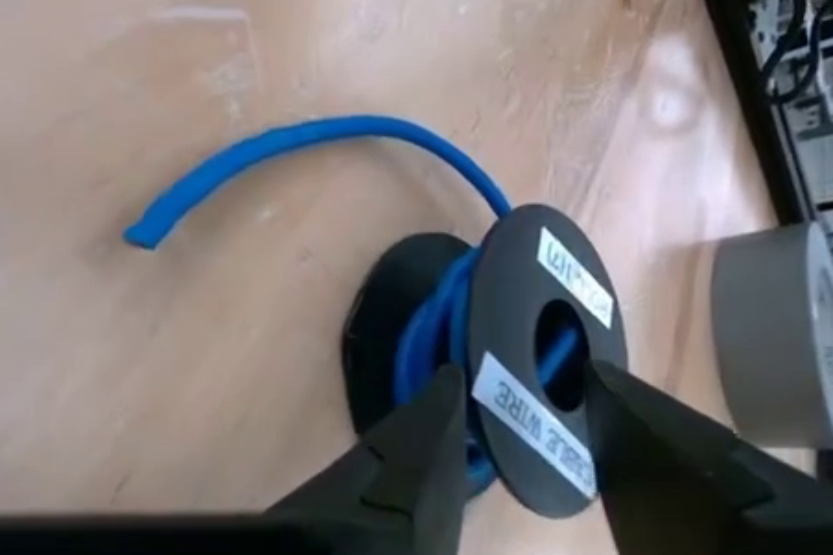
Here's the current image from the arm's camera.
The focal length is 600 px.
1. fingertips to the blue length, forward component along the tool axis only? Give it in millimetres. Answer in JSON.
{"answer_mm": 10}
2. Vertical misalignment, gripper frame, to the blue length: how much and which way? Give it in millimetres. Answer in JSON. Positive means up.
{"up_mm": 11}
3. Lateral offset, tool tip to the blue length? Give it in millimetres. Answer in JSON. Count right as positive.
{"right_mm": -13}
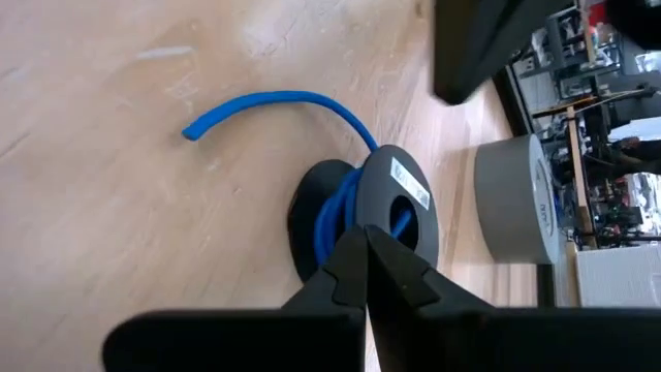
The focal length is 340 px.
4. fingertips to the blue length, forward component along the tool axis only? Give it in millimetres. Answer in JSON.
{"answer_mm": 31}
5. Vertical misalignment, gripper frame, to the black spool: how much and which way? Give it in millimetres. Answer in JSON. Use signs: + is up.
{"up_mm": 4}
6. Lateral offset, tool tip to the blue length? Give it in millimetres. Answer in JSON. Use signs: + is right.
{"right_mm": -6}
